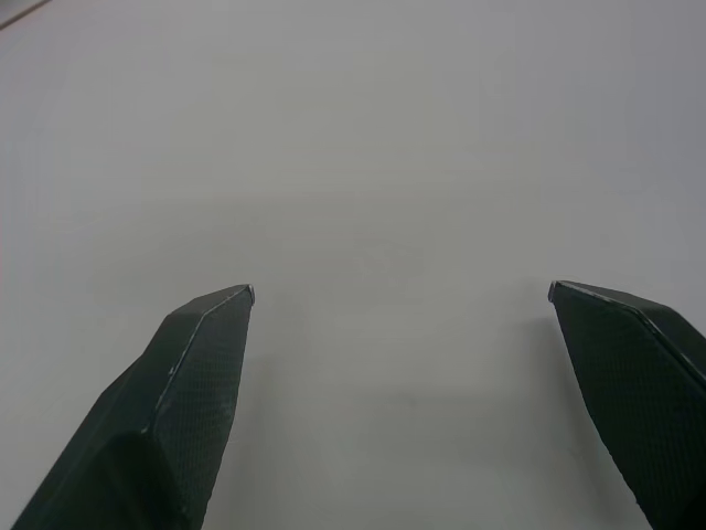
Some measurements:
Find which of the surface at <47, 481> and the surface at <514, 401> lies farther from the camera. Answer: the surface at <514, 401>
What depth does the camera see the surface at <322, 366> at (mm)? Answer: roughly 104 millimetres
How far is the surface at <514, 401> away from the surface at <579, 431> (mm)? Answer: roughly 14 millimetres
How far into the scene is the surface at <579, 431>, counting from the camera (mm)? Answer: roughly 90 millimetres
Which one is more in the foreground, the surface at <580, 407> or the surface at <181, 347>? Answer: the surface at <181, 347>
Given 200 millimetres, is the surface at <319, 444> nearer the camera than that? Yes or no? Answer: yes
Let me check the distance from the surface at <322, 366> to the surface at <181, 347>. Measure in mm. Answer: roughly 44 millimetres
